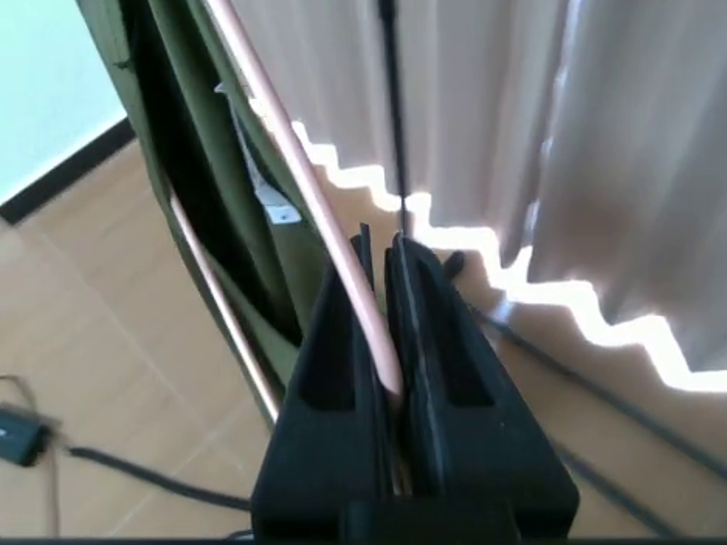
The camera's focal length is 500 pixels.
<question>Please tell me the depth of the spot at (225, 367) as seen from the camera. [feet] Use a full sentence.</question>
<answer>The spot at (225, 367) is at a depth of 4 ft.</answer>
<question>How far away from the viewer does the spot at (472, 267) sit (feet)? Use a full sentence.</question>
<answer>Along the camera's viewing axis, the spot at (472, 267) is 4 ft out.</answer>
<question>Which sits further from the lens, the spot at (589, 383) or the spot at (427, 188)? Use a full sentence.</question>
<answer>From the camera's viewpoint, the farther of the spot at (427, 188) and the spot at (589, 383) is the spot at (427, 188).</answer>
